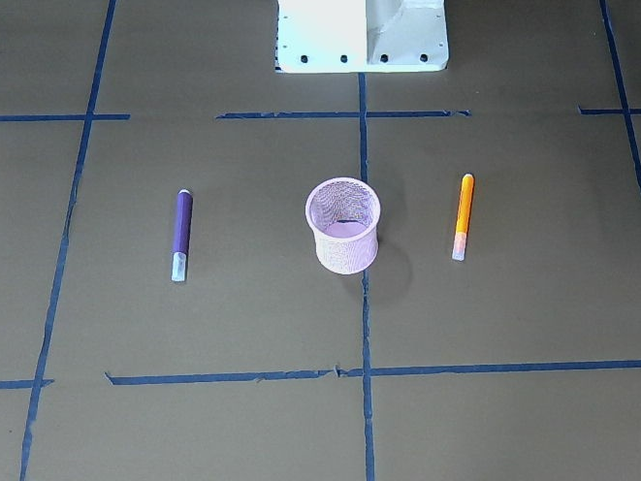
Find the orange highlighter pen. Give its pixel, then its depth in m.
(466, 186), 0.945 m
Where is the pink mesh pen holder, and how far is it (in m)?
(342, 212), 0.911 m
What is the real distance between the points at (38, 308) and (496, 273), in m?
0.591
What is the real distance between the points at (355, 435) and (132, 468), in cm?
26.0
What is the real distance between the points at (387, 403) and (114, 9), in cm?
77.1
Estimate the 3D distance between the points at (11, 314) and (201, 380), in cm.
26.0
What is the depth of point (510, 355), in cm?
85.2
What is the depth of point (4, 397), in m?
0.805
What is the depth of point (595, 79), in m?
1.052
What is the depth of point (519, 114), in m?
1.012
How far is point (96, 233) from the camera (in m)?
0.896
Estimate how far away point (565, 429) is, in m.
0.818
